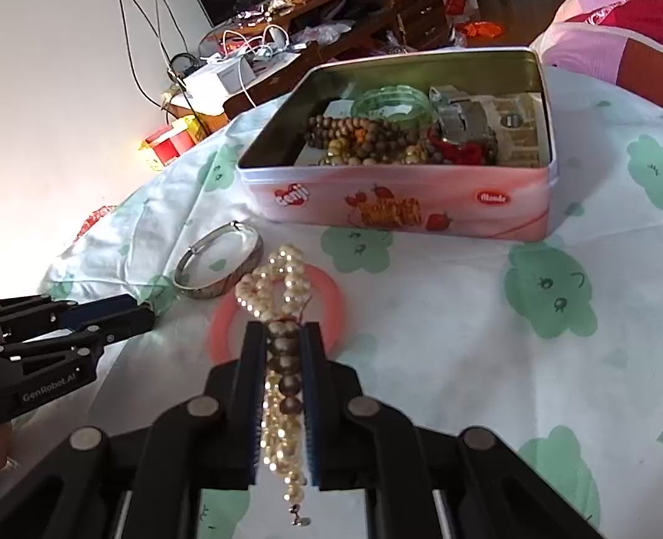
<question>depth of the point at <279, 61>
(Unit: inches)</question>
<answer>43.8 inches.</answer>
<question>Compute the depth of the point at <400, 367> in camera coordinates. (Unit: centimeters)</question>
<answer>16.5 centimeters.</answer>
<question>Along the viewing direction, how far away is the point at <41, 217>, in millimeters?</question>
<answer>1175 millimeters.</answer>
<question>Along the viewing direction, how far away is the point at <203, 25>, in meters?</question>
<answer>1.257 meters.</answer>
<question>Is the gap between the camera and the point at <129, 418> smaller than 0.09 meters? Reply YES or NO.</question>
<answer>NO.</answer>
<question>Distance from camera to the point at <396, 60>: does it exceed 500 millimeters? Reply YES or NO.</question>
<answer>NO.</answer>
